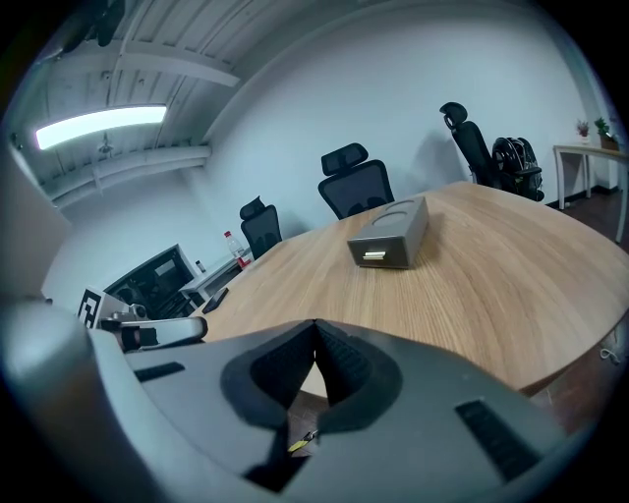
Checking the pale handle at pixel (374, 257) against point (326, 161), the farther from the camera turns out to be point (326, 161).
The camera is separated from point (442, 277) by 0.18 metres.
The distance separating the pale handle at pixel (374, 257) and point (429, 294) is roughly 0.11 metres.
